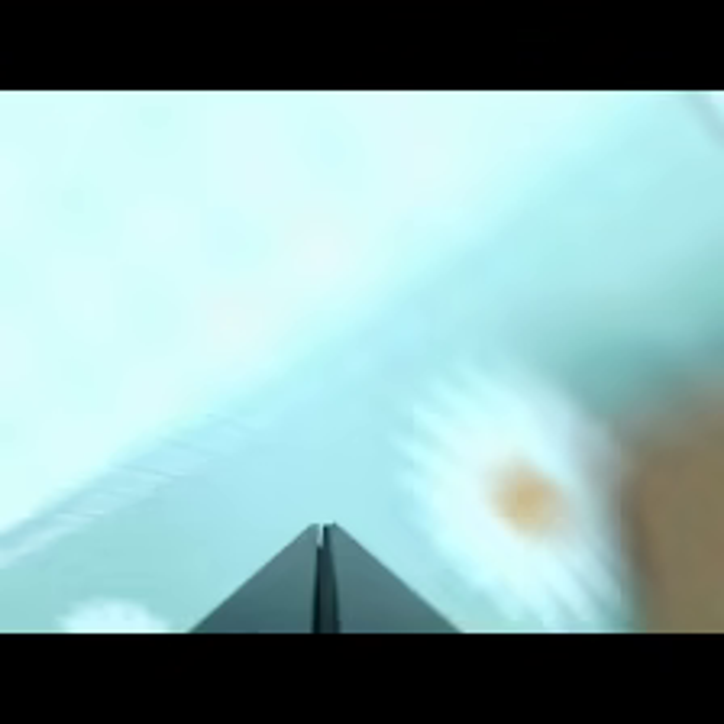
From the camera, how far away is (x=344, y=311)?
1.472 ft

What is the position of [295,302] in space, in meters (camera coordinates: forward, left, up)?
(0.455, 0.011, 0.062)

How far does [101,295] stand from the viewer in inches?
19.53

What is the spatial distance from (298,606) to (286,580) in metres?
0.013

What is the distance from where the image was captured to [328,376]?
46.0 centimetres

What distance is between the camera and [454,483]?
17.55 inches

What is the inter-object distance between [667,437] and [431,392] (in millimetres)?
130

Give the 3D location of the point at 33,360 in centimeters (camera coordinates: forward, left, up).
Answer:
(52.4, 19.8, 3.0)

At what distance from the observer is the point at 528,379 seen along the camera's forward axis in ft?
1.384

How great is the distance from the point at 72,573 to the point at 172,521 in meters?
0.097

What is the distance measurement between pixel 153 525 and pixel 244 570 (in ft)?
0.240

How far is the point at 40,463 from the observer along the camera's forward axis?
0.540 m

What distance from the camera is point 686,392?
1.302 feet

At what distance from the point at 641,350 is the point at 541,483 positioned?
0.301ft

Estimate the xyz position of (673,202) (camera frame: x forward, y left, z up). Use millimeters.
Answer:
(385, -186, 104)

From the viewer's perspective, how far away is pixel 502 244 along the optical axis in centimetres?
41.3

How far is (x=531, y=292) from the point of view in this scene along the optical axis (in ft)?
1.351

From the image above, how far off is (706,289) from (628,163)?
7.7 centimetres
